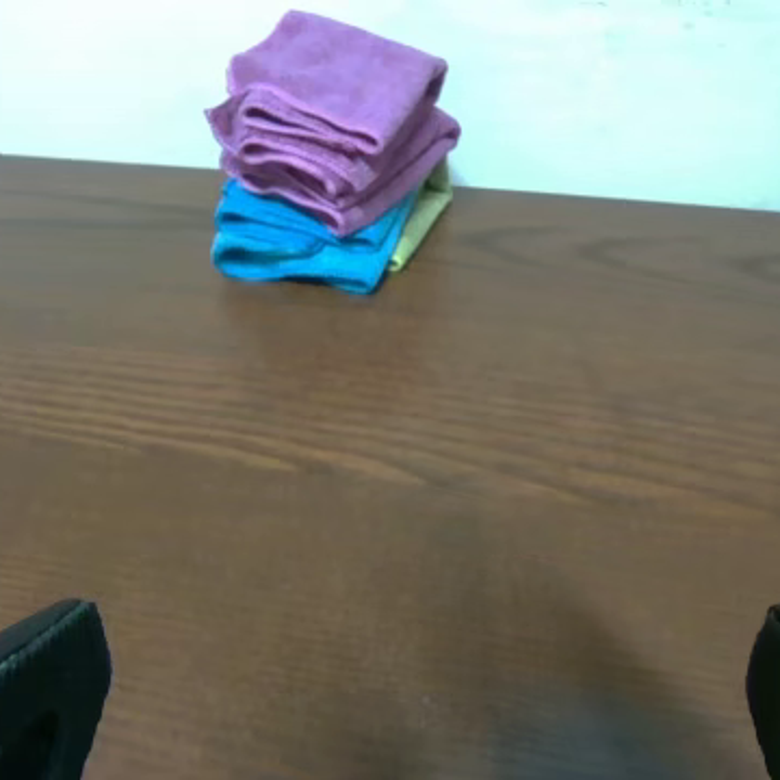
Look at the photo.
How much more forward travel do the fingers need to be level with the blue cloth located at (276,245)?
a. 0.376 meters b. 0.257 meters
a
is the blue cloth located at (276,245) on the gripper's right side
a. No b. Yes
a
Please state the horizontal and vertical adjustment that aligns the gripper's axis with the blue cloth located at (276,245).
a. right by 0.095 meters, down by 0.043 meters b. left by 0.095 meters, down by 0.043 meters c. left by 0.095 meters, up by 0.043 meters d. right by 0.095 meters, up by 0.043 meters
b
